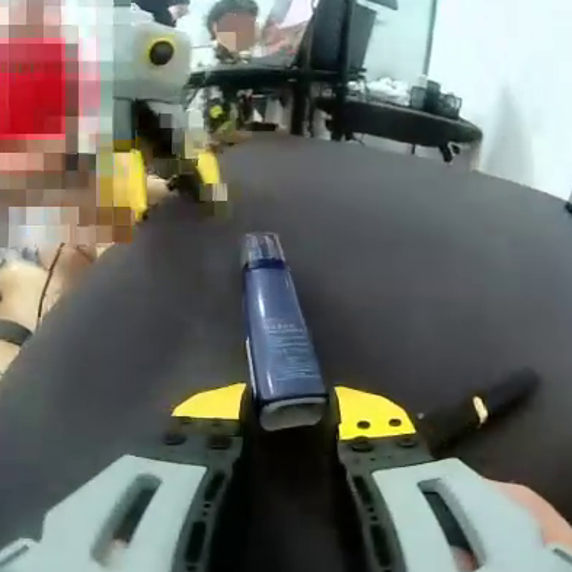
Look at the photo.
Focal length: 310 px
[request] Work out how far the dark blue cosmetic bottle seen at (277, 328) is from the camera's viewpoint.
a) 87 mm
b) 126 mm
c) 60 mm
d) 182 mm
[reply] b
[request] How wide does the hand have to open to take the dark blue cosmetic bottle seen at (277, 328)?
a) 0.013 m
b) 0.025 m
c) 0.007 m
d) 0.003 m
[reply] b
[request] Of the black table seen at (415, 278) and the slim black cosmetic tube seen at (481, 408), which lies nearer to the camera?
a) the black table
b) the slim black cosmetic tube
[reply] b
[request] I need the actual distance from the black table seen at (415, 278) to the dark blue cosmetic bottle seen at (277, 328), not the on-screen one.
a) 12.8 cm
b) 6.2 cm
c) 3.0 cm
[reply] a
